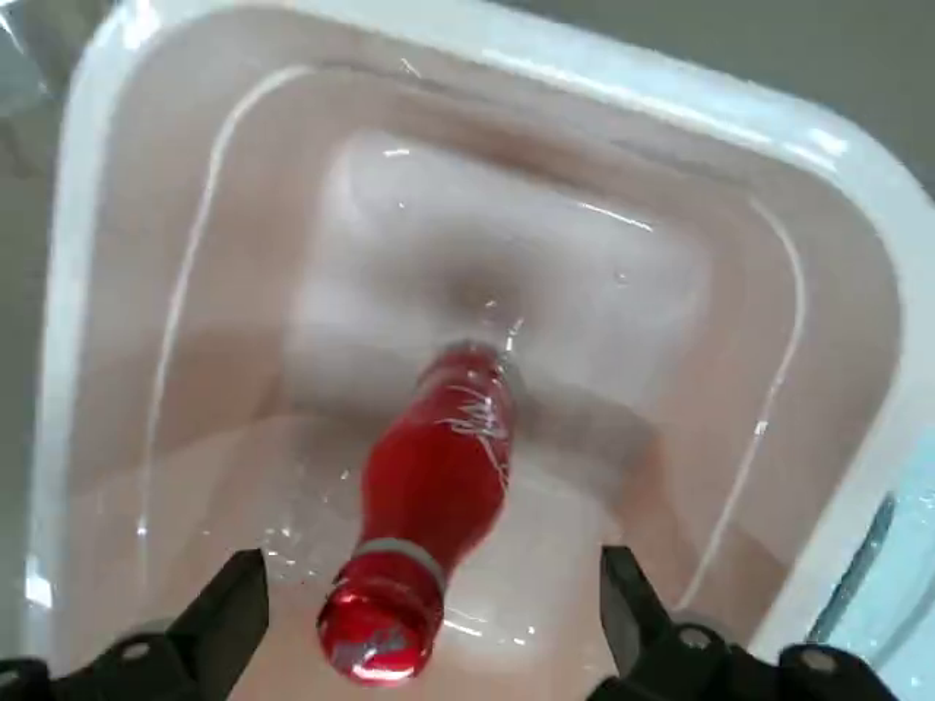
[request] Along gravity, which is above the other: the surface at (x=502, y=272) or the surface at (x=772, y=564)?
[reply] surface at (x=772, y=564)
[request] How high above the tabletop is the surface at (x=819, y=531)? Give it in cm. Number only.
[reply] 13.1
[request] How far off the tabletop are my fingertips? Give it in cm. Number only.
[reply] 15.0
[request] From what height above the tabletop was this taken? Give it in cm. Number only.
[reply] 28.3
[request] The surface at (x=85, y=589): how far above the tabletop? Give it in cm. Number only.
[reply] 12.6
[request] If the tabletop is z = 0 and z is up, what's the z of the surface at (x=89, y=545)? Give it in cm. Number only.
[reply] 12.7
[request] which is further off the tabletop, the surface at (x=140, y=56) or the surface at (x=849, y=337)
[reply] surface at (x=140, y=56)
